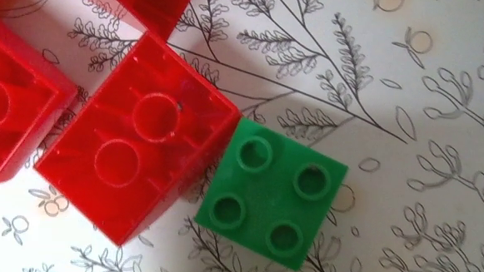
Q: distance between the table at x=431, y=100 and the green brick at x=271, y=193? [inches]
2.4 in
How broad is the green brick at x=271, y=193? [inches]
1.2 in
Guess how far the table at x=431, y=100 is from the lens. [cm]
10.1 cm
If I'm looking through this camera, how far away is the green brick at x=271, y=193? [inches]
3.3 in
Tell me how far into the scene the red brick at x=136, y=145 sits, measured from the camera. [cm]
8.4 cm
